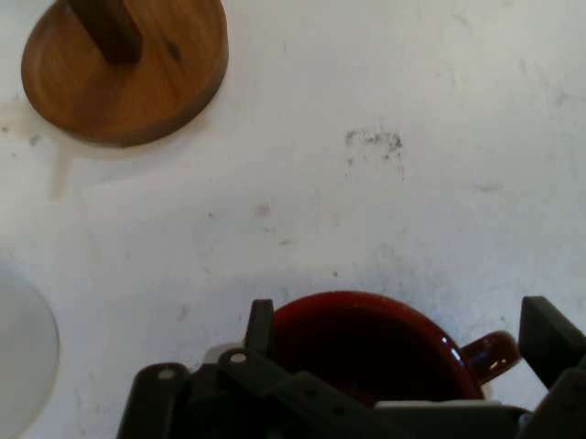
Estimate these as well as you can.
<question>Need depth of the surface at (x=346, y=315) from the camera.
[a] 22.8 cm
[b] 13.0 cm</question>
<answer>a</answer>
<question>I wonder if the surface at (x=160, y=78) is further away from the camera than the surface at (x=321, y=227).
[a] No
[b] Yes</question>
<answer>b</answer>
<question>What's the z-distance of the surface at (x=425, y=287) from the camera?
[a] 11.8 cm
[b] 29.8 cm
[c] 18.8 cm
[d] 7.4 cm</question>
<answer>b</answer>
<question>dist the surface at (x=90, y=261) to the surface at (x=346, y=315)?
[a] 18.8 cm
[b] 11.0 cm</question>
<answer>a</answer>
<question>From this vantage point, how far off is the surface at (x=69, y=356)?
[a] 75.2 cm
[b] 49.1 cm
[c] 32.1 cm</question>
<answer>c</answer>
